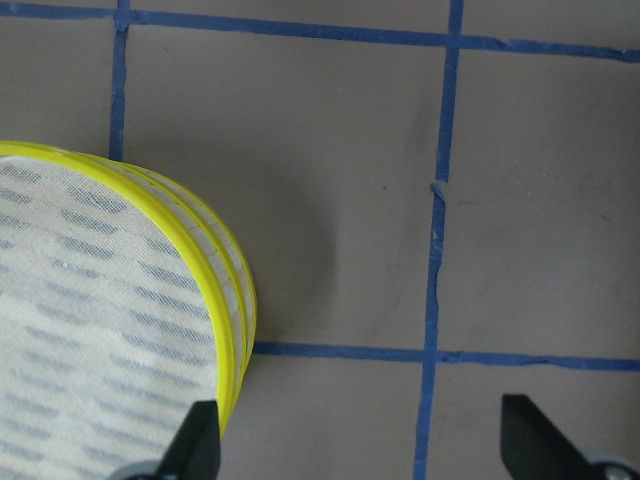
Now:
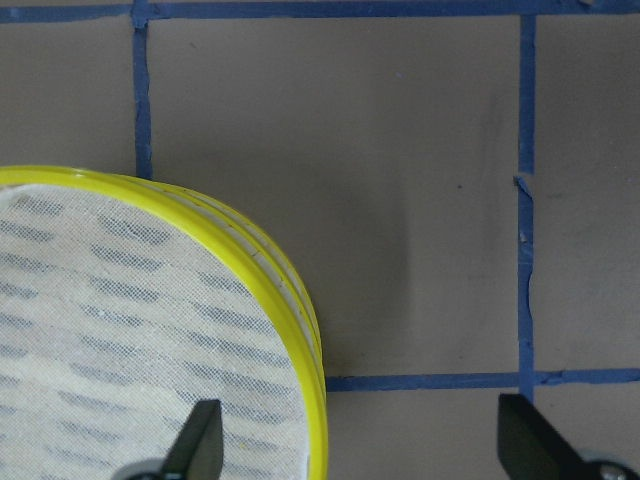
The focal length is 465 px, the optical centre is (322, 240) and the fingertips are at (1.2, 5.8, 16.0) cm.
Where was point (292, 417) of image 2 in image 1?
[214, 361]
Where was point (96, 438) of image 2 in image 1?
[53, 367]
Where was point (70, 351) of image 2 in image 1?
[37, 294]
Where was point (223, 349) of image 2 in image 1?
[162, 302]
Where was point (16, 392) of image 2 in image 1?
out of view
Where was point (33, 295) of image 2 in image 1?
[10, 246]
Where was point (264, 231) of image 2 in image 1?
[215, 212]
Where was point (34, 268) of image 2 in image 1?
[13, 224]
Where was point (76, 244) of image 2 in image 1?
[48, 207]
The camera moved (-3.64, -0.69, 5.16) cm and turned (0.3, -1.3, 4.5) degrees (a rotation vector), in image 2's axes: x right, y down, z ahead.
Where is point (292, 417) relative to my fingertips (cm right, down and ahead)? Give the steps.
Same point in image 1: (214, 361)
Lens distortion: small
With the camera's turn undone = (214, 361) rotated by (-0.3, 1.3, -4.5) degrees = (235, 371)
Parallax in x = 235 - 292 = -57 px
Pixels from centre = 235 - 322 = -87 px
Depth = (focal length × move right - pixels from centre × move ahead) / parallax = (465 × (-3.64) - (-87) × 5.16) / (-57) = (-1692.6 - (-448.92)) / (-57) = -1243.68 / (-57) = 21.8 cm
Right of the camera = (x - centre x) × depth / focal length = (292 - 322) × 21.8 / 465 = -1.4 cm
Down from the camera = (y - centre y) × depth / focal length = (417 - 240) × 21.8 / 465 = 8.3 cm
From the fingertips = (right, down, depth) - fingertips = (-1.4, 8.3, 21.8) - (1.2, 5.8, 16.0) = (-2.6, 2.5, 5.8) cm
Between the fingers? no
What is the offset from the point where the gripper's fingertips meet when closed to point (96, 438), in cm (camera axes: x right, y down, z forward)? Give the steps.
Same point in image 1: (53, 367)
Lens distortion: small
With the camera's turn undone = (53, 367) rotated by (-0.3, 1.3, -4.5) degrees = (77, 388)
Parallax in y = 388 - 438 = -50 px
Pixels from centre = 388 - 240 = 148 px
Depth = (focal length × move down - pixels from centre × move ahead) / parallax = (465 × (-0.69) - 148 × 5.16) / (-50) = (-320.85 - 763.68) / (-50) = -1084.53 / (-50) = 21.7 cm
Right of the camera = (x - centre x) × depth / focal length = (96 - 322) × 21.7 / 465 = -10.5 cm
Down from the camera = (y - centre y) × depth / focal length = (438 - 240) × 21.7 / 465 = 9.2 cm
From the fingertips = (right, down, depth) - fingertips = (-10.5, 9.2, 21.7) - (1.2, 5.8, 16.0) = (-11.7, 3.4, 5.7) cm
Between the fingers? no
